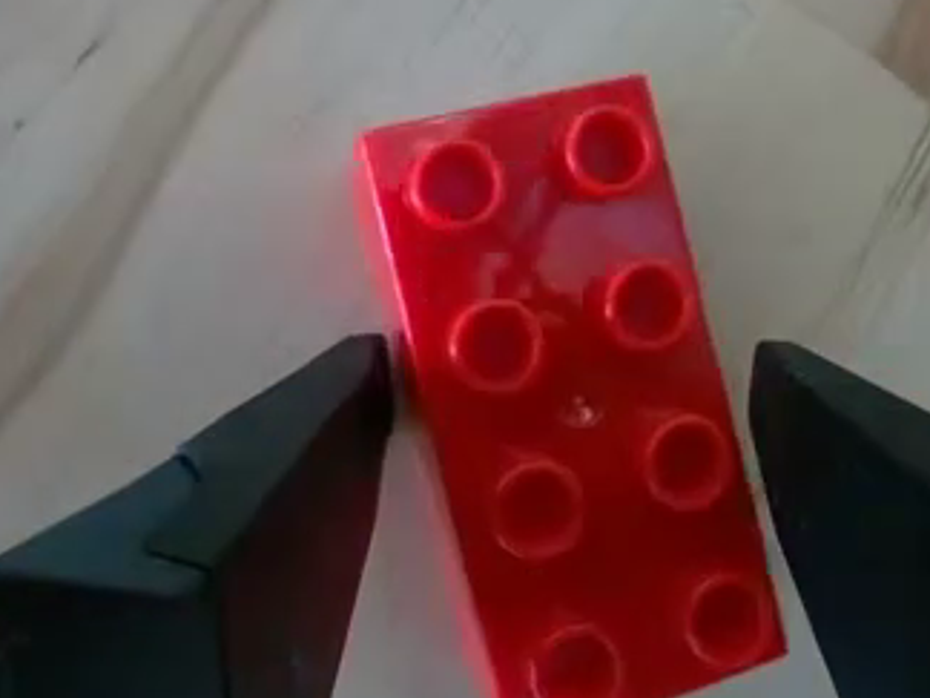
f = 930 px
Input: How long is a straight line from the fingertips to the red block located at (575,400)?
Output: 0.022 m
